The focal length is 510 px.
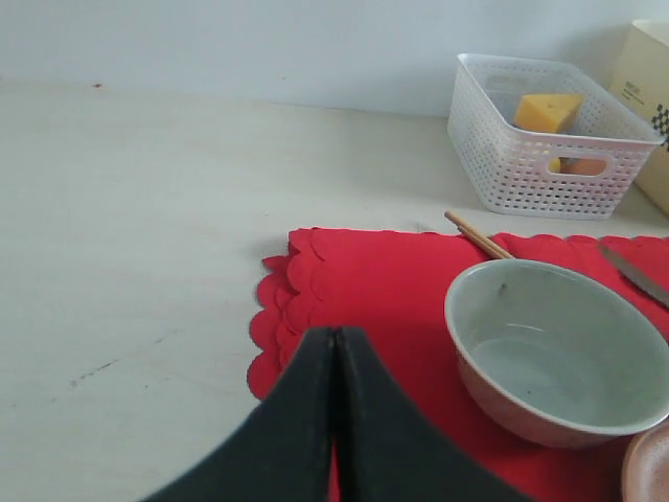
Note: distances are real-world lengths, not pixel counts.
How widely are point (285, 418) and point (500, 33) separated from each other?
0.632 meters

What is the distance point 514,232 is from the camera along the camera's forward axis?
47.8cm

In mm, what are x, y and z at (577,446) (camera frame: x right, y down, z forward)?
(130, 115, 275)

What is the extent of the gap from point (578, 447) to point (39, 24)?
671mm

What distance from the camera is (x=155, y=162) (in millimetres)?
511

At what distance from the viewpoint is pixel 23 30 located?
0.604 m

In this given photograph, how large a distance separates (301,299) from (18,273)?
0.203 m

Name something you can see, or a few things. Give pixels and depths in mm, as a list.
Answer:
- bowl (559, 350): 349 mm

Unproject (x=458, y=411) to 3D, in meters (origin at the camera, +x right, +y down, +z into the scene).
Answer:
(0.075, 0.109, 0.308)

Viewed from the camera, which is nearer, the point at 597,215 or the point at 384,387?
the point at 384,387

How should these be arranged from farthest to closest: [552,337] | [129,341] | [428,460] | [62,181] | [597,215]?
[597,215]
[62,181]
[552,337]
[129,341]
[428,460]

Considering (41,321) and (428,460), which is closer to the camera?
(428,460)

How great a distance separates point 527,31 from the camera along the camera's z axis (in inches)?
24.27

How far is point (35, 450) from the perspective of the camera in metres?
0.269

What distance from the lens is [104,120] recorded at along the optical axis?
1.877ft

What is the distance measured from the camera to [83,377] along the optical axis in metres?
0.307

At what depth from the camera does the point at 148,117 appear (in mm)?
590

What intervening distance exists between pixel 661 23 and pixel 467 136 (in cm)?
28.2
